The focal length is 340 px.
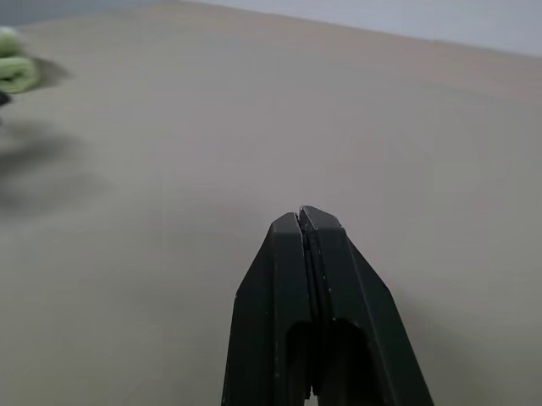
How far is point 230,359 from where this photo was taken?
5.5cm

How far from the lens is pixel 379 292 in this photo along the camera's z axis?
64 mm

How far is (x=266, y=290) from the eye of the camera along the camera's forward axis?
6.5 centimetres

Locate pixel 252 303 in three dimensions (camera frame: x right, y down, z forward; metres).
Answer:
(-0.003, 0.019, 0.063)

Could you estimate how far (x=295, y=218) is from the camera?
3.38 inches

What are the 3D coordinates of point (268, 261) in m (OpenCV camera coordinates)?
(0.000, 0.013, 0.071)

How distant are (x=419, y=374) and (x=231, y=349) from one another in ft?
0.103

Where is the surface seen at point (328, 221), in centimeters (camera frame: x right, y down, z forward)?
(1.4, 0.5, 8.0)

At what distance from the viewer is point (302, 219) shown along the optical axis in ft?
0.287

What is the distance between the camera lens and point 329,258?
0.222 ft

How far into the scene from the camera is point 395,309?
0.062m

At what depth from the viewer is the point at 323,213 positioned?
0.282 ft

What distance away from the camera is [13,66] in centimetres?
36.2
